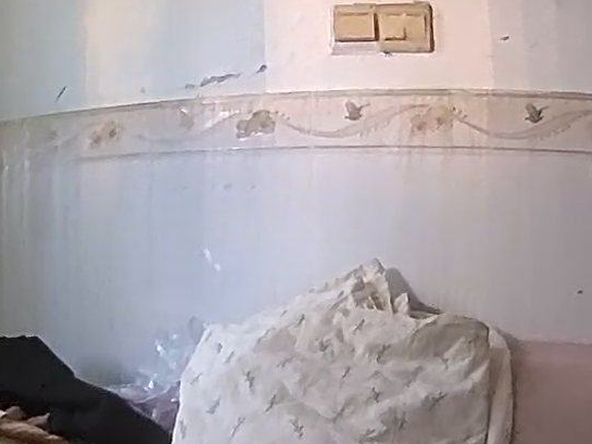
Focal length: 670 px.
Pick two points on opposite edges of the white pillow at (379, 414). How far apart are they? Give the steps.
True span ≈ 41.1 cm
Edges: (180, 387), (509, 433)
Apparent span = √((509 − 180)² + (433 − 387)²) = 332 px
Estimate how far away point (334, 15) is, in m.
1.04
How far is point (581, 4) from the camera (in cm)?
87.2
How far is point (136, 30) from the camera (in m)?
1.19
